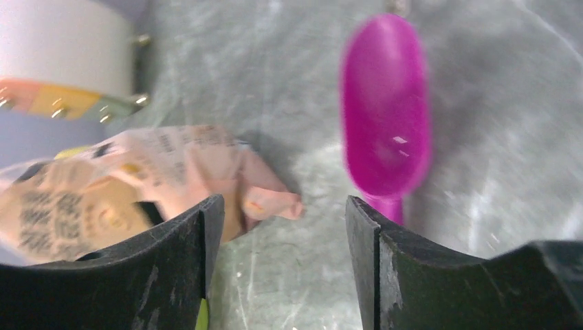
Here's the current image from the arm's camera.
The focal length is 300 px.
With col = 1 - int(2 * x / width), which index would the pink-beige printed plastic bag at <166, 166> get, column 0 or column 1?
column 1
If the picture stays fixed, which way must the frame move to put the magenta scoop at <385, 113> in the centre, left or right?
right
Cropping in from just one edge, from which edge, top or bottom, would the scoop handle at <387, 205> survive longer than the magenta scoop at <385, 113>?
top
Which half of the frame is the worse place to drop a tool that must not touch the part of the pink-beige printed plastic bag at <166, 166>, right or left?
left
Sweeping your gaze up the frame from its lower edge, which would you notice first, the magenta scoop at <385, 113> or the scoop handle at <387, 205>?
the scoop handle
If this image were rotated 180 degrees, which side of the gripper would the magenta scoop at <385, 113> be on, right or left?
left
